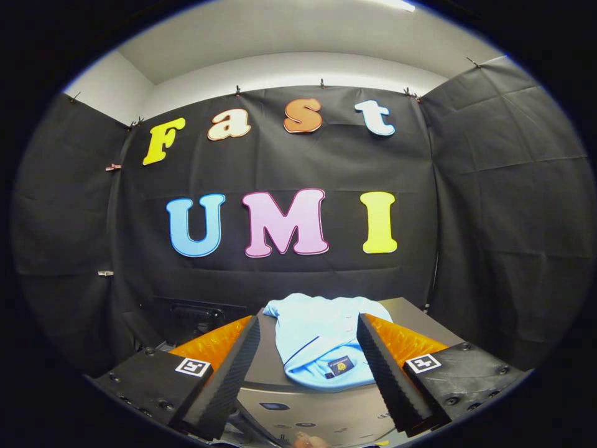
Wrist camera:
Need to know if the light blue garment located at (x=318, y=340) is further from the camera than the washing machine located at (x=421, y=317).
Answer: no
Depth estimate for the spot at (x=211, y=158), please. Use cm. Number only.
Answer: 88.7
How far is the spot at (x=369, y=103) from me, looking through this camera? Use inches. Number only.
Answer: 34.6
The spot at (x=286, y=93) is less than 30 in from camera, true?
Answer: no
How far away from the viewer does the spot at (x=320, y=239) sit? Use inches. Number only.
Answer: 31.8
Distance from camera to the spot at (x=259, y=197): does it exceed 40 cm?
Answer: yes
